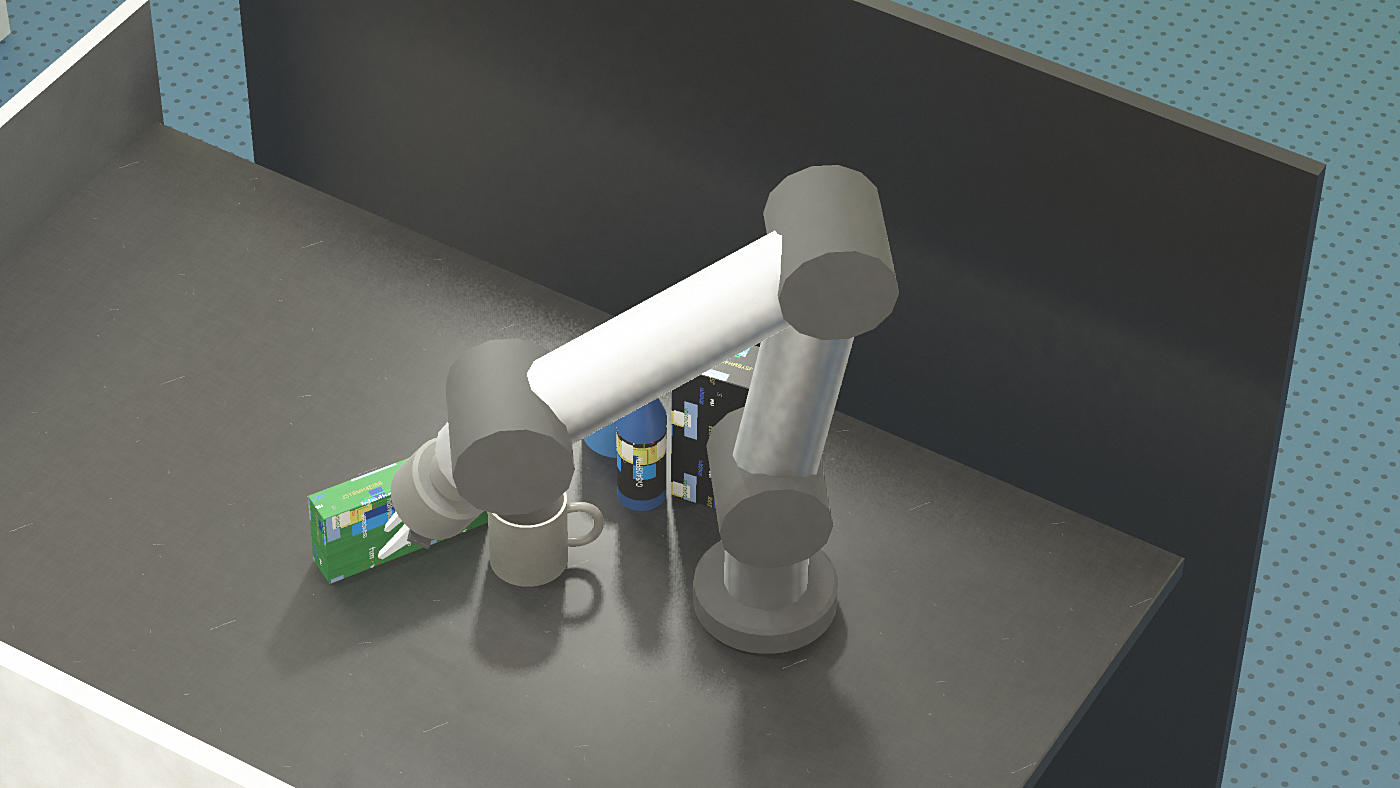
Prompt: What depth does the camera see the mug at (537, 542) at? Give it in centimeters.
Response: Estimated at 369 centimeters.

Prompt: What depth does the camera see the bottle at (642, 457) at? Give it in centimeters.
Response: Estimated at 375 centimeters.

Prompt: What depth does the camera see the surface at (753, 292) at? Give it in centimeters.
Response: Estimated at 335 centimeters.

Prompt: What depth does the camera see the surface at (299, 279) at? Give it in centimeters.
Response: Estimated at 405 centimeters.

Prompt: What depth does the camera see the surface at (906, 474) at? Give it in centimeters.
Response: Estimated at 385 centimeters.

Prompt: What depth does the camera see the surface at (295, 458) at? Give it in centimeters.
Response: Estimated at 386 centimeters.

Prompt: What's the z-distance of the surface at (508, 121) from the camera? Give it in centimeters.
Response: The surface at (508, 121) sits about 422 centimeters away.

